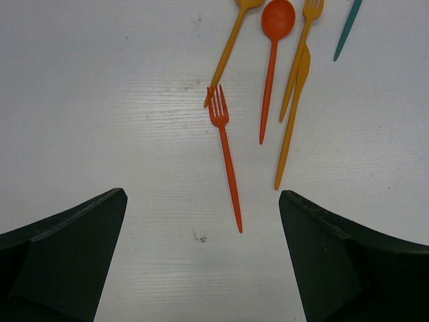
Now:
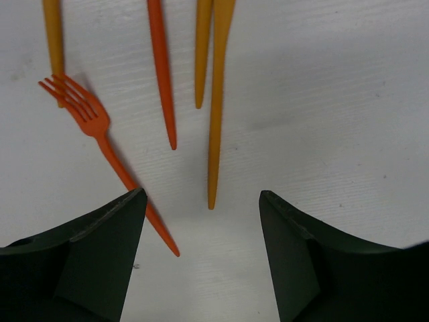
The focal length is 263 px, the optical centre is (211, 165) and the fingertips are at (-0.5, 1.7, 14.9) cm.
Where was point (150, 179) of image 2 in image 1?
[241, 161]
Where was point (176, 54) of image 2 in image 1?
[275, 90]
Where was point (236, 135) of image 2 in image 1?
[298, 143]
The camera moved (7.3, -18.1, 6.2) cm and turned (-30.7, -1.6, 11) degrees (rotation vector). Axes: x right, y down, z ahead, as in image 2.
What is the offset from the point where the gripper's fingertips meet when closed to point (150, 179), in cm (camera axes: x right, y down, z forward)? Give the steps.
Match in image 1: (241, 161)
Lens distortion: small
With the camera's turn undone = (241, 161) rotated by (30.7, 1.6, -11) degrees = (238, -4)
Shift in y = -4 − 179 = -183 px
Pixels from centre = -4 − 165 = -169 px
Depth = (focal length × move down − pixels from centre × move ahead) ÷ shift = (263 × (-18.1) − (-169) × 6.2) ÷ (-183) = (-4760.3 − (-1047.8)) ÷ (-183) = -3712.5 ÷ (-183) = 20.3 cm
Right of the camera = (x − centre x) × depth ÷ focal length = (150 − 211) × 20.3 ÷ 263 = -4.7 cm
Down from the camera = (y − centre y) × depth ÷ focal length = (179 − 165) × 20.3 ÷ 263 = 1.1 cm
From the fingertips = (right, down, depth) − fingertips = (-4.7, 1.1, 20.3) − (-0.5, 1.7, 14.9) = (-4.2, -0.6, 5.4) cm
Would closing now pinch that exact spot? no
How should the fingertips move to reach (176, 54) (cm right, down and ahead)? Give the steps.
Match in image 1: (275, 90)
Lens distortion: small
With the camera's turn undone = (275, 90) rotated by (30.7, 1.6, -11) degrees = (272, -134)
Shift in y = -134 − 54 = -188 px
Pixels from centre = -134 − 165 = -299 px
Depth = (focal length × move down − pixels from centre × move ahead) ÷ shift = (263 × (-18.1) − (-299) × 6.2) ÷ (-188) = (-4760.3 − (-1853.8)) ÷ (-188) = -2906.5 ÷ (-188) = 15.5 cm
Right of the camera = (x − centre x) × depth ÷ focal length = (176 − 211) × 15.5 ÷ 263 = -2.1 cm
Down from the camera = (y − centre y) × depth ÷ focal length = (54 − 165) × 15.5 ÷ 263 = -6.5 cm
From the fingertips = (right, down, depth) − fingertips = (-2.1, -6.5, 15.5) − (-0.5, 1.7, 14.9) = (-1.6, -8.2, 0.6) cm
Would closing now pinch that exact spot? no
